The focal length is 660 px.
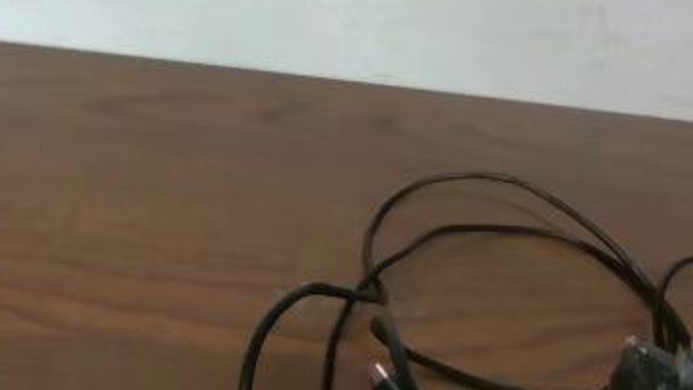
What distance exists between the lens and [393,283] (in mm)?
386

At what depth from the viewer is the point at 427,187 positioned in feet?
1.569

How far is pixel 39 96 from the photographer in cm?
49.2

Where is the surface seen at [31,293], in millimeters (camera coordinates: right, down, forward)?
(-163, 51, 325)

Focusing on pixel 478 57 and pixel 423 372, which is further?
pixel 478 57

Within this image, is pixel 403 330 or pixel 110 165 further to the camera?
pixel 110 165

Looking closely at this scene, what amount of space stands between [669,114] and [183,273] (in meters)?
0.492

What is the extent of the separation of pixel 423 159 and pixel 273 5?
0.189 metres

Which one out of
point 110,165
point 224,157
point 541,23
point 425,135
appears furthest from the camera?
point 541,23

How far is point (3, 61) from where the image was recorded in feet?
1.742

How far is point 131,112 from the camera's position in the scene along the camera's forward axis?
495 millimetres

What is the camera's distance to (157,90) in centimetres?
53.5

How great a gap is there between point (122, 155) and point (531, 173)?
0.998 feet

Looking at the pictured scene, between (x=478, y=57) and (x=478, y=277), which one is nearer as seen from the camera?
(x=478, y=277)

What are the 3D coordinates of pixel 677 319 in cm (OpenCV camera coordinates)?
(18.6, 7.1, 40.1)

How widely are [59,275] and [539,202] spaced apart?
0.327 metres

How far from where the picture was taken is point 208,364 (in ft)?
1.016

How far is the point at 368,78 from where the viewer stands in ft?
1.981

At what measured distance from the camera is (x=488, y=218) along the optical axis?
45.9 centimetres

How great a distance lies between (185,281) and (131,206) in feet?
0.252

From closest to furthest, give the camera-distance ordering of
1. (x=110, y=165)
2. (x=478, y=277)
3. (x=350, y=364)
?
(x=350, y=364)
(x=478, y=277)
(x=110, y=165)

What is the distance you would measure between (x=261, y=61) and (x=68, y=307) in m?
0.327

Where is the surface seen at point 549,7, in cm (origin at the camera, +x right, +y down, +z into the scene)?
(17.0, -16.0, 57.9)
